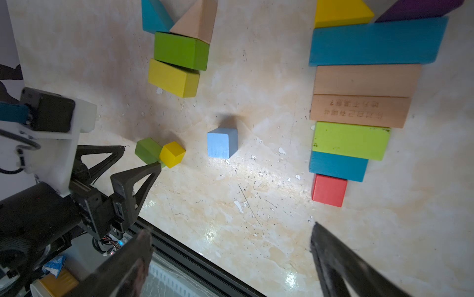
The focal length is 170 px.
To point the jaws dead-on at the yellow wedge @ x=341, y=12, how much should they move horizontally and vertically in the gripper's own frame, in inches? Right 3.4 inches / up 4.6 inches
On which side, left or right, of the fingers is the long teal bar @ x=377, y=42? Right
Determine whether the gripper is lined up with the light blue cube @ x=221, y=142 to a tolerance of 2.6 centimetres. Yes
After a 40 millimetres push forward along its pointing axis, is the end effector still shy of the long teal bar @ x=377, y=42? Yes
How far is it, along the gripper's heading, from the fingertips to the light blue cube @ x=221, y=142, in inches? ~4.7 inches
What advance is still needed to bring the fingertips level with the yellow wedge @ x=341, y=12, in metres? ~0.101 metres
